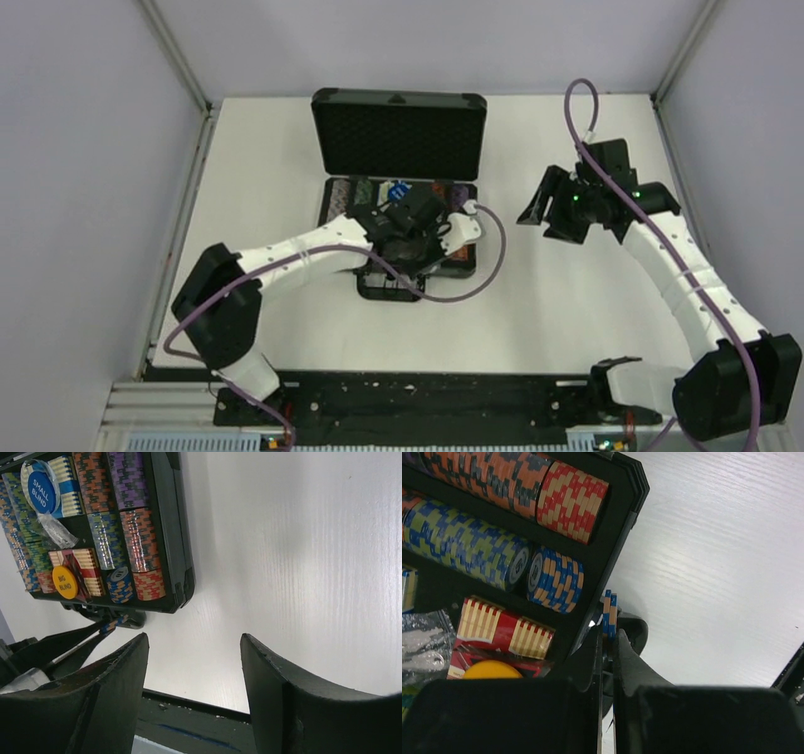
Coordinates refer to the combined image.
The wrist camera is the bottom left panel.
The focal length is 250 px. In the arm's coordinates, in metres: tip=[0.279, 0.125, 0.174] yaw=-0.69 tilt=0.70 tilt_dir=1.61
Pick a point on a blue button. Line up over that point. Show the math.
Blue button: at (41, 491)
Where the gripper would land: (264, 578)
Gap right in the image ≈ -0.263 m
Gap up in the image ≈ 0.092 m
Image right, in the arm's axes = (cos(yaw), sin(yaw)) = (cos(-0.69), sin(-0.69)) = (0.771, -0.637)
Image up, in the arm's axes = (-sin(yaw), cos(yaw)) = (0.637, 0.771)
Move = gap right × image right + gap up × image up = -0.263 × (0.771, -0.637) + 0.092 × (0.637, 0.771) = (-0.144, 0.238) m
Target = tip + move = (0.279, 0.125) + (-0.144, 0.238) = (0.135, 0.363) m
Distance to move = √((-0.144)² + 0.238²) = 0.278 m
Lined up already (within 0.02 m)? 0.278 ≥ 0.02, so no
